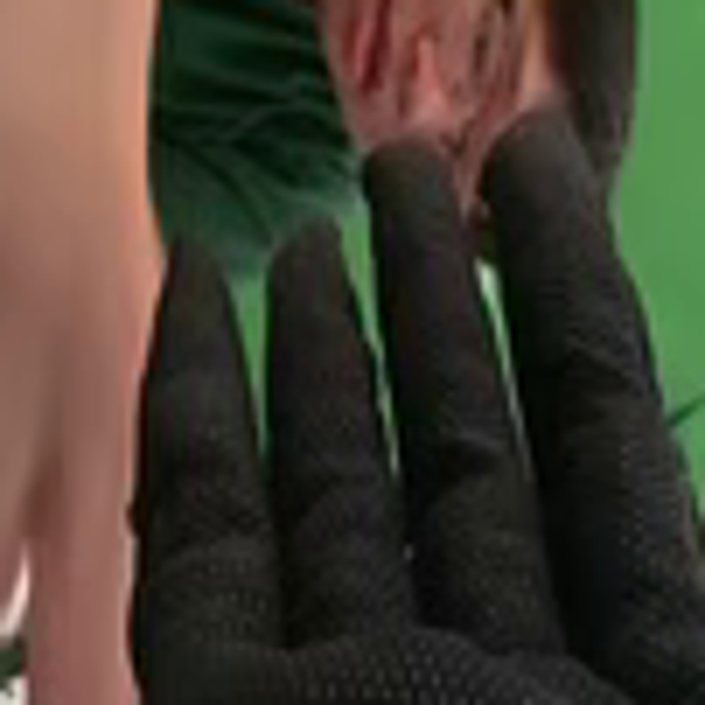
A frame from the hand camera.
* **depth reading for the point at 701,219:** 5.3 feet
* **the point at 701,352 z distance from camera:** 5.5 feet
* **depth reading for the point at 31,338:** 0.6 feet
* **measured distance the point at 701,352 to the point at 31,338:** 5.6 feet
* **the point at 694,184 distance from the point at 652,275:** 0.5 feet
* **Euclidean distance the point at 66,352 to the point at 701,219:** 5.5 feet
* **d_depth(the point at 652,275, the point at 66,352):** 4.8 feet
* **measured depth of the point at 687,422:** 5.6 feet
